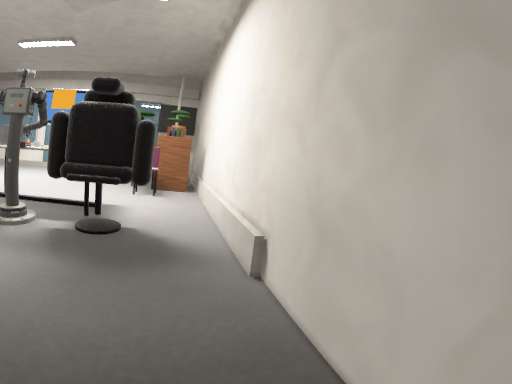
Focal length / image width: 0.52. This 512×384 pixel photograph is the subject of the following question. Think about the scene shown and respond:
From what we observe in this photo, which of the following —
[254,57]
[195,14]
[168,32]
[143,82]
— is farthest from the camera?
[143,82]

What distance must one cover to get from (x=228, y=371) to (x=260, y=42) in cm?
254.7

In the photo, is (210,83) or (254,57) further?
(210,83)

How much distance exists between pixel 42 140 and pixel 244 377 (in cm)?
922.5

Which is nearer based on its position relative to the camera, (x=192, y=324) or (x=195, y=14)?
(x=192, y=324)

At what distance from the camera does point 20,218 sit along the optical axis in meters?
1.820

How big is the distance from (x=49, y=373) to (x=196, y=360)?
579mm

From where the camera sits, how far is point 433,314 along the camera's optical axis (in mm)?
541

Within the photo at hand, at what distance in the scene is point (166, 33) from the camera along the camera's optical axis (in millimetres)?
4470

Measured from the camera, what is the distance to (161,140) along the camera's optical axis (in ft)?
16.248

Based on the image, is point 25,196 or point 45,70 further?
point 45,70

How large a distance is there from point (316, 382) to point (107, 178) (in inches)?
82.19

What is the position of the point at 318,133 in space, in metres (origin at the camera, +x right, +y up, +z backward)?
(0.297, 0.278, -1.214)

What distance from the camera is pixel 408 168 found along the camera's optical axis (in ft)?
2.285

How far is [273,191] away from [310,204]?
47.9 cm

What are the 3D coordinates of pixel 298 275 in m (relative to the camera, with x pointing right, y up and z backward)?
(0.214, -0.421, -1.279)

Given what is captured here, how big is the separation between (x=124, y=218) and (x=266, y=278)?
1.874 m

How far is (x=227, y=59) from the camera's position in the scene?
13.002 ft

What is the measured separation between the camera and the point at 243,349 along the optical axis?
990mm

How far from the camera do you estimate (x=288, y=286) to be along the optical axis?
1368mm

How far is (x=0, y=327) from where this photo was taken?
643 mm

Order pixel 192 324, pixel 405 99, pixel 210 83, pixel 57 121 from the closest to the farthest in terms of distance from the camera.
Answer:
1. pixel 405 99
2. pixel 192 324
3. pixel 57 121
4. pixel 210 83

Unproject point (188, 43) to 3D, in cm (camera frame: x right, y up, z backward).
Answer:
(-145.8, 320.9, -498.2)
